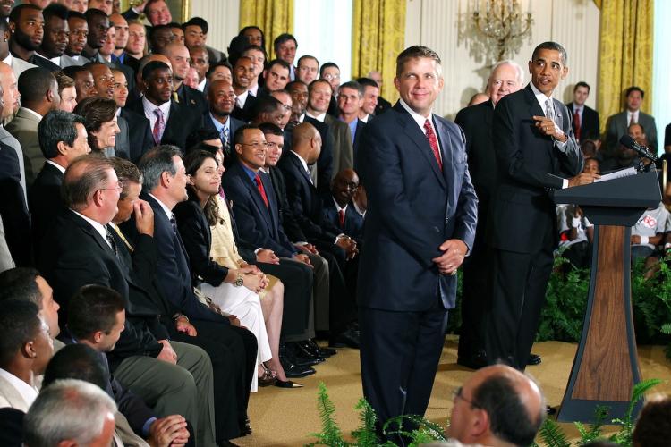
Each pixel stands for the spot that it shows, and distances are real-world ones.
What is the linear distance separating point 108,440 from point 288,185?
472 cm

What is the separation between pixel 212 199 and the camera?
5.66 metres

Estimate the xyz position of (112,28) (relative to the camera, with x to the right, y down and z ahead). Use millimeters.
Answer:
(-1649, -1444, 7613)

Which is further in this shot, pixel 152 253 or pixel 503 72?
pixel 503 72

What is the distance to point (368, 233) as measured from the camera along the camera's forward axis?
4152 mm

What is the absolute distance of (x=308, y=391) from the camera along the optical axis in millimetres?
5574

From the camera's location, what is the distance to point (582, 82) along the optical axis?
13.4m

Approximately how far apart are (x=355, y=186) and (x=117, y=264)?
3460 mm

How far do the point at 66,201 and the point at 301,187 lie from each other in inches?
125

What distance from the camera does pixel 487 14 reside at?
13.7m

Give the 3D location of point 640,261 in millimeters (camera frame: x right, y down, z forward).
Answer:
(2342, 292, 7922)

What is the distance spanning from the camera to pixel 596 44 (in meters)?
14.0

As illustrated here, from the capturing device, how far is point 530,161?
197 inches

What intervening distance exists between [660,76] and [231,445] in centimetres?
1092

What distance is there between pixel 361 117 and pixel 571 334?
11.3ft

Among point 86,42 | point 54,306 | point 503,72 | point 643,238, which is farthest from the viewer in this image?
point 643,238

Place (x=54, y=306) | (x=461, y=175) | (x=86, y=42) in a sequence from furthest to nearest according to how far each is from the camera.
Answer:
(x=86, y=42), (x=461, y=175), (x=54, y=306)

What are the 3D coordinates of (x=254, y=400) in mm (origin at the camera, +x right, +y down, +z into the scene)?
(-420, 921, 5344)

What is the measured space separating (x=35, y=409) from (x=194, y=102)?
17.0ft

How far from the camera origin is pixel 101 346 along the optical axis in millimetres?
3686

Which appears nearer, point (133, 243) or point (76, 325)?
point (76, 325)

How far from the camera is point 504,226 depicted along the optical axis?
5059mm

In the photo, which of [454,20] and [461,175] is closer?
[461,175]
